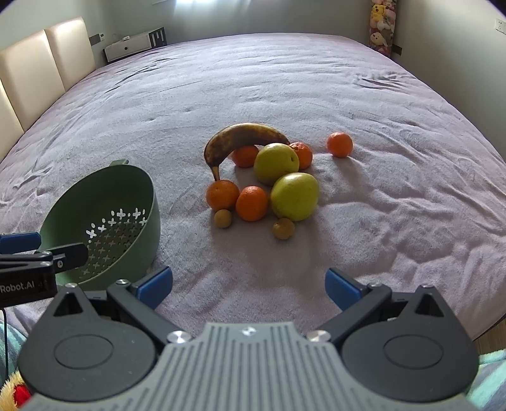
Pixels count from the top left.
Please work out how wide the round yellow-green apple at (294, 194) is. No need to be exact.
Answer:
A grasp on the round yellow-green apple at (294, 194) requires a jaw opening of about 62 millimeters.
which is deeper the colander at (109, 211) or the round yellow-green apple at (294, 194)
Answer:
As for the colander at (109, 211) and the round yellow-green apple at (294, 194), the farther away is the colander.
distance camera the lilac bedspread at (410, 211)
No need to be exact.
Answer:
The range from the camera to the lilac bedspread at (410, 211) is 304 millimeters.
